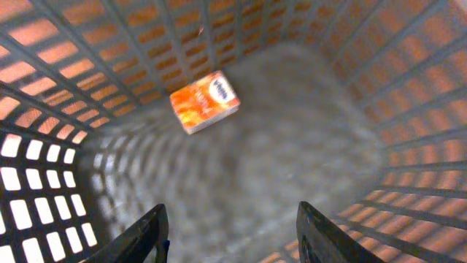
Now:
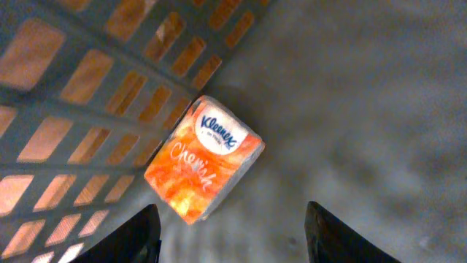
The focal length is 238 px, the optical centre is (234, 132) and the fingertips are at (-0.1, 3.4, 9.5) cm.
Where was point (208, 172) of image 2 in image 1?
[208, 106]
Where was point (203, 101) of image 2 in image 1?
[219, 72]
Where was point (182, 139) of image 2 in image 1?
[200, 86]
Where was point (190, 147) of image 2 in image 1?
[203, 91]
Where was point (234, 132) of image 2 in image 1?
[229, 93]
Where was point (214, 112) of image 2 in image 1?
[223, 80]
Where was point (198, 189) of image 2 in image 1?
[199, 113]
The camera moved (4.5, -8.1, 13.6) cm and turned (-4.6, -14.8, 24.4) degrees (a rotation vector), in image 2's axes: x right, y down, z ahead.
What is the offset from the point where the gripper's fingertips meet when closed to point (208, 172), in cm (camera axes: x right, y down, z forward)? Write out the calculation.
Match in image 1: (208, 106)
Lens distortion: small
Without the rotation = (208, 106) rotated by (4.6, 14.8, -24.4) degrees = (255, 87)
Parallax in y = 87 - 172 = -85 px
Pixels from centre = 87 - 132 = -45 px
Depth = (focal length * move down - pixels from centre * move ahead) / parallax = (238 * (-8.1) - (-45) * 13.6) / (-85) = (-1927.8 - (-612)) / (-85) = -1315.8 / (-85) = 15.5 cm
Right of the camera = (x - centre x) * depth / focal length = (208 - 234) * 15.5 / 238 = -1.7 cm
Down from the camera = (y - centre y) * depth / focal length = (172 - 132) * 15.5 / 238 = 2.6 cm
From the fingertips = (right, down, depth) - fingertips = (-1.7, 2.6, 15.5) - (-0.1, 3.4, 9.5) = (-1.6, -0.8, 6.0) cm
Would the fingertips close on that exact spot? no
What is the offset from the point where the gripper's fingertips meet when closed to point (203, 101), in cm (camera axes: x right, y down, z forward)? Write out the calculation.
Match in image 1: (219, 72)
Lens distortion: small
Without the rotation = (219, 72) rotated by (4.6, 14.8, -24.4) degrees = (251, 50)
Parallax in y = 50 - 101 = -51 px
Pixels from centre = 50 - 132 = -82 px
Depth = (focal length * move down - pixels from centre * move ahead) / parallax = (238 * (-8.1) - (-82) * 13.6) / (-51) = (-1927.8 - (-1115.2)) / (-51) = -812.6 / (-51) = 15.9 cm
Right of the camera = (x - centre x) * depth / focal length = (203 - 234) * 15.9 / 238 = -2.1 cm
Down from the camera = (y - centre y) * depth / focal length = (101 - 132) * 15.9 / 238 = -2.1 cm
From the fingertips = (right, down, depth) - fingertips = (-2.1, -2.1, 15.9) - (-0.1, 3.4, 9.5) = (-2.0, -5.5, 6.4) cm
Would the fingertips close on that exact spot? no
